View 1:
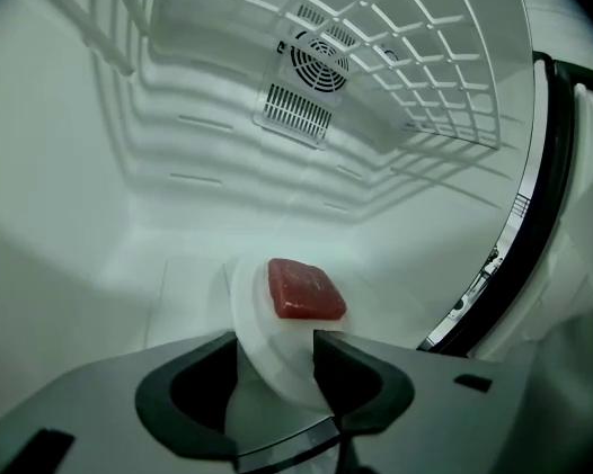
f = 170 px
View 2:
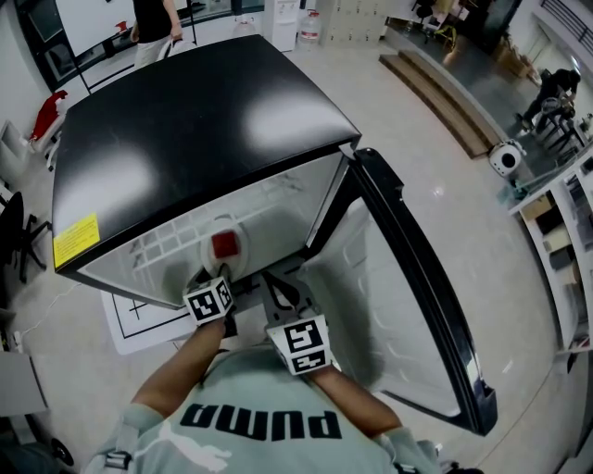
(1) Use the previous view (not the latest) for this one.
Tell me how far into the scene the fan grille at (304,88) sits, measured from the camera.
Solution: I'd say 0.166 meters.
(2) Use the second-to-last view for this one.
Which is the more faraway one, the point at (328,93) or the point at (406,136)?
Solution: The point at (406,136) is deeper.
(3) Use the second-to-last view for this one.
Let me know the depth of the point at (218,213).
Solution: 0.188 meters or so.
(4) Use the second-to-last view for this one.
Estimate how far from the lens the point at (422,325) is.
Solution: It's roughly 0.182 meters from the lens.
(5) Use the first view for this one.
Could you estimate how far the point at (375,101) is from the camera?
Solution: The depth is 0.208 meters.
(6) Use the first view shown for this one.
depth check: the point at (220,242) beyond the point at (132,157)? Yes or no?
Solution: Yes
